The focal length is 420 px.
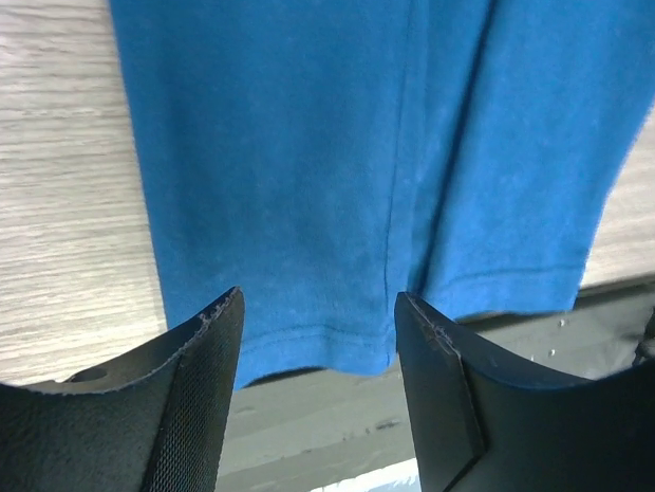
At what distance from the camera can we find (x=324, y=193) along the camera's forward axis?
16.4cm

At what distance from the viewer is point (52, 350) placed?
0.539 ft

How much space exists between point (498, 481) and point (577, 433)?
0.086 ft

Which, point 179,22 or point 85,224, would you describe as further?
point 85,224

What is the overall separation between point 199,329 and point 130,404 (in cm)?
4.1

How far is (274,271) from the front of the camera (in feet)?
0.574

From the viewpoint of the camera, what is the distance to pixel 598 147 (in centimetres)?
20.1

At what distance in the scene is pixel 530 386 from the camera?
0.061m

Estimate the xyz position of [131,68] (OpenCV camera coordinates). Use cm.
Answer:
(-5.9, -5.3, 12.4)

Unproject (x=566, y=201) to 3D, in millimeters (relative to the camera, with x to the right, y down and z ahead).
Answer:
(123, -23, 211)

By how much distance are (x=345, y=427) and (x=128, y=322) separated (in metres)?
0.142

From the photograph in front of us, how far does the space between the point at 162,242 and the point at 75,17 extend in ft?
0.239

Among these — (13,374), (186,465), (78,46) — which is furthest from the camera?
(13,374)

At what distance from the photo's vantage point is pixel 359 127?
0.511ft

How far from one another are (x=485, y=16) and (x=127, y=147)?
0.136 m

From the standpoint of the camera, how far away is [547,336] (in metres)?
0.271

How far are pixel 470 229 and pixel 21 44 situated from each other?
0.179 meters

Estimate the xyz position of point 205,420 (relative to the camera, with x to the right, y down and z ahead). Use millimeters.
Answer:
(-30, 42, 100)

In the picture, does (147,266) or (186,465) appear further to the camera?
(147,266)

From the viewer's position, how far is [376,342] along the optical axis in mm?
198

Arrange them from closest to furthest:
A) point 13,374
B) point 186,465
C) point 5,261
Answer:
point 186,465, point 5,261, point 13,374

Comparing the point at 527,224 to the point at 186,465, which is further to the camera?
the point at 527,224

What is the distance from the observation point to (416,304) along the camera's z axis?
0.415 feet
